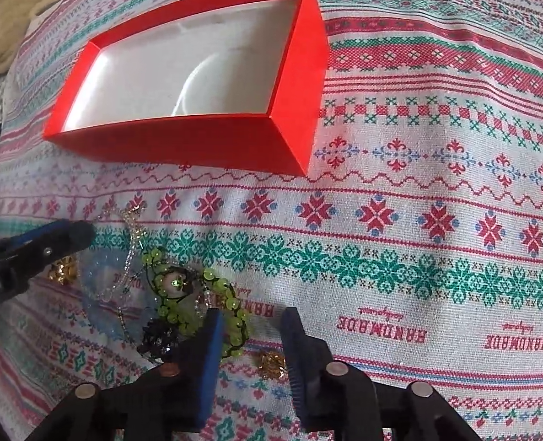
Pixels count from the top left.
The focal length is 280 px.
the surface at 482,192 compared to the surface at 163,346, nearer: surface at 482,192
estimated 3D distance, the surface at 354,90 to the small gold charm located at 272,366 (cm): 15
the surface at 434,258 depth (from camera) (cm): 11
the small gold charm located at 272,366 observed depth (cm): 12
distant one of the surface at 354,90, the surface at 340,307: surface at 354,90
the surface at 271,8 or the surface at 11,201 in front: surface at 271,8
real distance the surface at 482,192 to the surface at 163,346 (cm): 18
